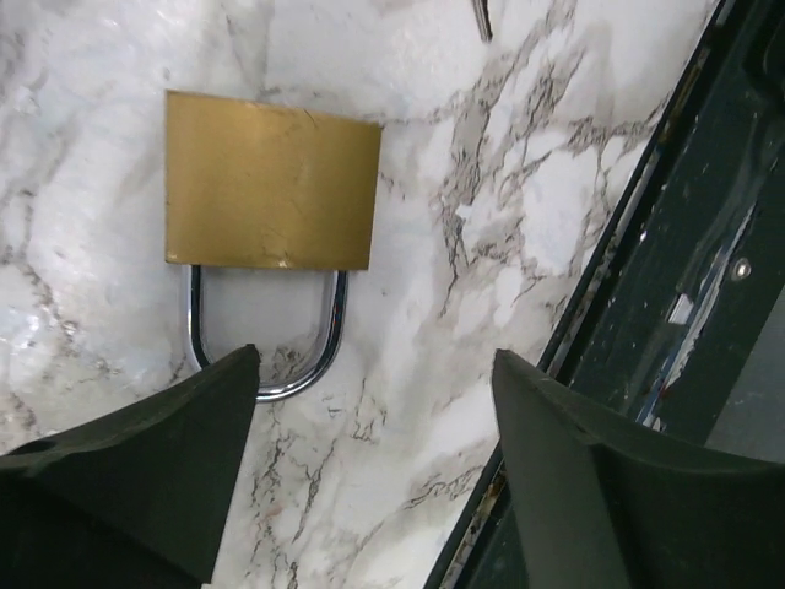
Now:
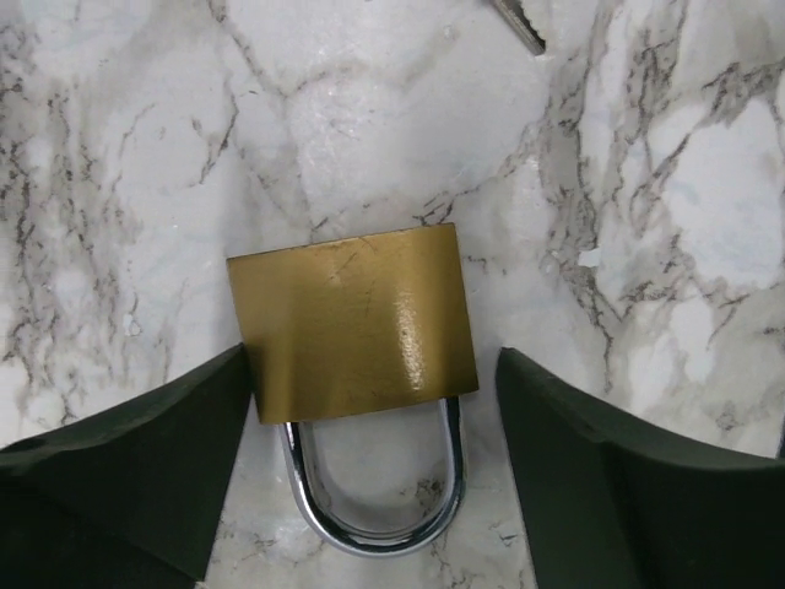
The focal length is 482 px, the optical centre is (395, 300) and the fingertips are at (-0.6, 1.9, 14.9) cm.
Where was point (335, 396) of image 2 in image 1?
[249, 248]
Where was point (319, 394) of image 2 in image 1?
[234, 242]
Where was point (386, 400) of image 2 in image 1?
[295, 261]
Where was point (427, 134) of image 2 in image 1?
[386, 59]
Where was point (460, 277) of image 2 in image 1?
[379, 185]
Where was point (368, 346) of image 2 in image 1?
[290, 210]
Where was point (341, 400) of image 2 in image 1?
[255, 253]
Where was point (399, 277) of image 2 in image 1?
[330, 160]
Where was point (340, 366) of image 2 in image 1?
[260, 221]
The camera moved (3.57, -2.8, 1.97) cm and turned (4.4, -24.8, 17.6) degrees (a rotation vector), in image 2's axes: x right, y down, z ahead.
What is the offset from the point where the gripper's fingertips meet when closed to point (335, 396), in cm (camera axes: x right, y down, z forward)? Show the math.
Match in image 1: (249, 248)
Lens distortion: small
With the camera's turn undone = (249, 248) rotated by (-4.4, 24.8, -17.6) degrees = (456, 300)
Disparity in x = 456 - 335 = 121 px
Pixels from centre = 456 - 395 = 61 px
Depth = (focal length * move right - pixels from centre * move ahead) / disparity = (482 * 3.57 - 61 * 1.97) / 121 = (1720.74 - 120.17) / 121 = 1600.57 / 121 = 13.2 cm
Right of the camera = (x - centre x) * depth / focal length = (335 - 395) * 13.2 / 482 = -1.6 cm
Down from the camera = (y - centre y) * depth / focal length = (396 - 300) * 13.2 / 482 = 2.6 cm
From the fingertips = (right, down, depth) - fingertips = (-1.6, 2.6, 13.2) - (-0.6, 1.9, 14.9) = (-1.0, 0.7, -1.7) cm
Between the fingers? yes
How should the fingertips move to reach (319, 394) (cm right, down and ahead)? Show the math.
Match in image 1: (234, 242)
Lens distortion: small
With the camera's turn undone = (234, 242) rotated by (-4.4, 24.8, -17.6) degrees = (442, 299)
Disparity in x = 442 - 319 = 123 px
Pixels from centre = 442 - 395 = 47 px
Depth = (focal length * move right - pixels from centre * move ahead) / disparity = (482 * 3.57 - 47 * 1.97) / 123 = (1720.74 - 92.59) / 123 = 1628.15 / 123 = 13.2 cm
Right of the camera = (x - centre x) * depth / focal length = (319 - 395) * 13.2 / 482 = -2.1 cm
Down from the camera = (y - centre y) * depth / focal length = (394 - 300) * 13.2 / 482 = 2.6 cm
From the fingertips = (right, down, depth) - fingertips = (-2.1, 2.6, 13.2) - (-0.6, 1.9, 14.9) = (-1.5, 0.7, -1.7) cm
Between the fingers? yes
